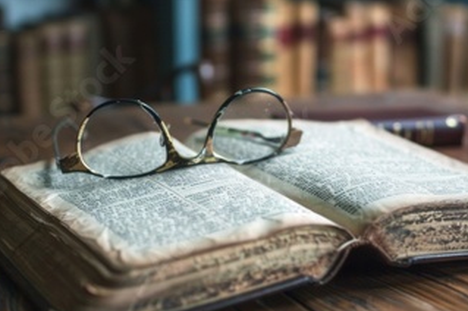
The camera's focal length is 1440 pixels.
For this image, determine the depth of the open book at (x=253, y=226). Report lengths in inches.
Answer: Approx. 26.4 in
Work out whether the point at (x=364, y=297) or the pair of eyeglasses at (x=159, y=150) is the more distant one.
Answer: The pair of eyeglasses at (x=159, y=150)
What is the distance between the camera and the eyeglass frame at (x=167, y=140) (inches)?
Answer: Approx. 30.0 in
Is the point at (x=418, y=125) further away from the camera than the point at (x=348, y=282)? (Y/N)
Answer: Y
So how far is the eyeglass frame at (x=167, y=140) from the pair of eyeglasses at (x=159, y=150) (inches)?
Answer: Approx. 1.6 in
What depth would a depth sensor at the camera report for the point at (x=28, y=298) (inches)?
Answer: Approx. 26.4 in
